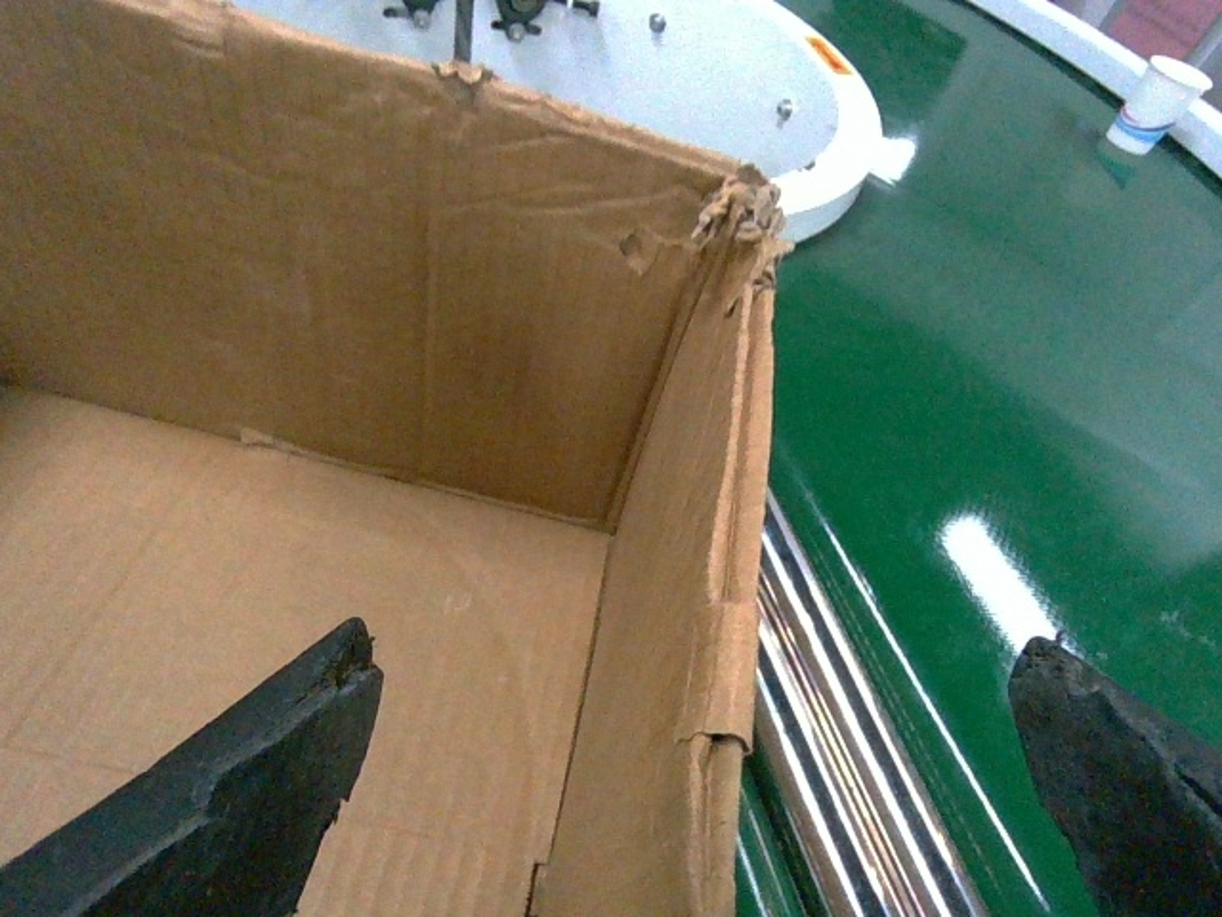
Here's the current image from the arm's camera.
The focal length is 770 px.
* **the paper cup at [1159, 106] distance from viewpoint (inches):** 35
